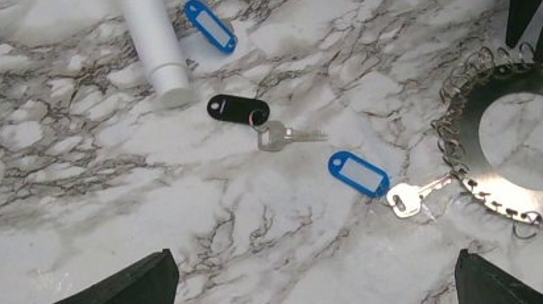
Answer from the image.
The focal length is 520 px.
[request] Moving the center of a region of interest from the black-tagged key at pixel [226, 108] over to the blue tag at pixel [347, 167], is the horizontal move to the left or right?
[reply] right
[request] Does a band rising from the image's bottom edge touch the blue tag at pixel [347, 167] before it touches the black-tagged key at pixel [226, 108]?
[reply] yes
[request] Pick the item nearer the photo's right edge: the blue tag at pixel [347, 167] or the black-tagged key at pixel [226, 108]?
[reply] the blue tag
